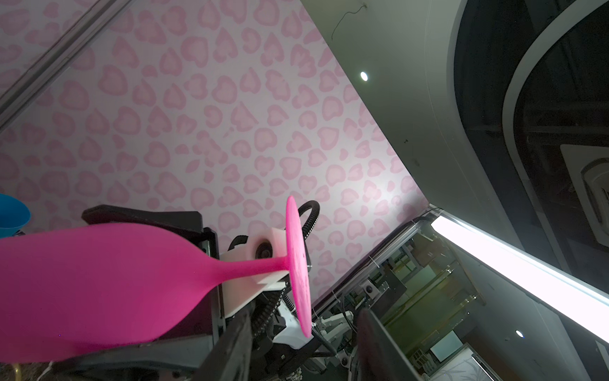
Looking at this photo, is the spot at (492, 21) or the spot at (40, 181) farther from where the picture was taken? spot at (492, 21)
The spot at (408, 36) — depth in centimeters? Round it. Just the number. 199
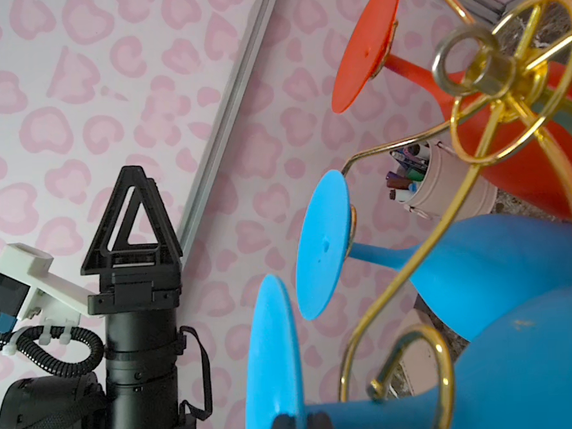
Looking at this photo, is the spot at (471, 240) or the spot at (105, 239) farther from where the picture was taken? spot at (105, 239)
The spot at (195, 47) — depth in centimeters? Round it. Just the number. 69
